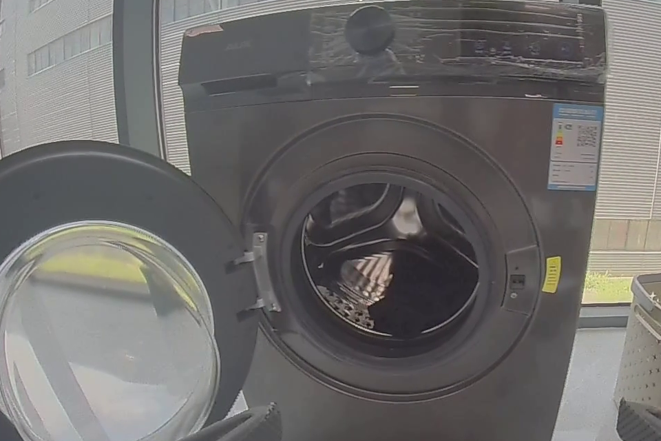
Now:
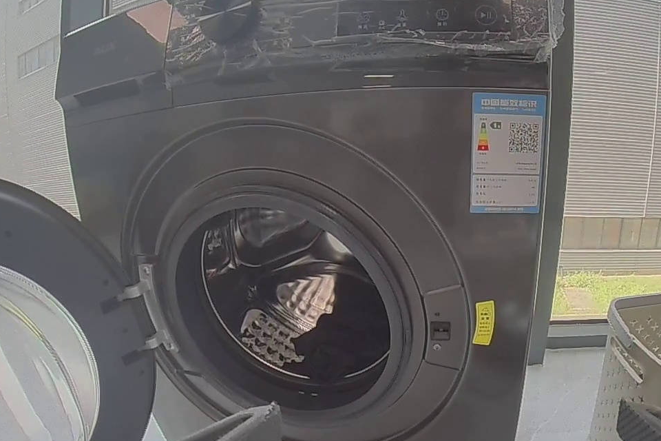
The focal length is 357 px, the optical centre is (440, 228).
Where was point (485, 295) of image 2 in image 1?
[554, 253]
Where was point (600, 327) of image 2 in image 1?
[618, 309]
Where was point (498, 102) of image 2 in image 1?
[570, 110]
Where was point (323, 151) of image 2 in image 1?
[440, 140]
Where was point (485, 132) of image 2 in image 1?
[560, 131]
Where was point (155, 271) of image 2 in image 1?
[270, 239]
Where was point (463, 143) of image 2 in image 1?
[544, 139]
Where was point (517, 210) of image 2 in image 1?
[581, 188]
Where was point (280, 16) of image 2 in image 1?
[412, 37]
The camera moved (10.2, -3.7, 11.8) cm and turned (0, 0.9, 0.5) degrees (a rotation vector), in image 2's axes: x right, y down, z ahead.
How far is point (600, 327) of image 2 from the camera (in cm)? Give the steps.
Same point in image 1: (618, 309)
Lens distortion: too large to triangulate
Estimated depth: about 108.2 cm
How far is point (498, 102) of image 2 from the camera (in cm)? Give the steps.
Same point in image 1: (570, 110)
Lens distortion: too large to triangulate
Estimated depth: about 30.5 cm
